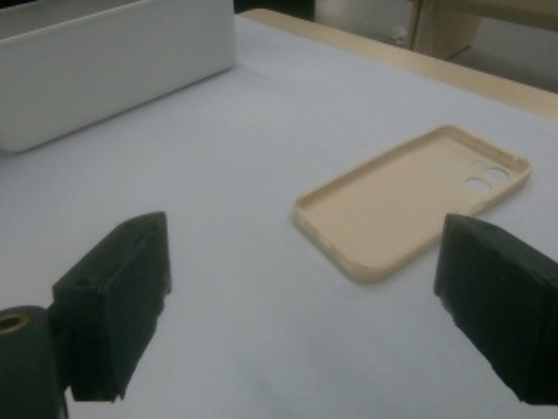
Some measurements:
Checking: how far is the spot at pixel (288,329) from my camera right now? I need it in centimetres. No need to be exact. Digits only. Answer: 21
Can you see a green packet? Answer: no
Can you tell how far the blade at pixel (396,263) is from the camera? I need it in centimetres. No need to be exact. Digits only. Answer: not in this picture
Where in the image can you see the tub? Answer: (82,67)
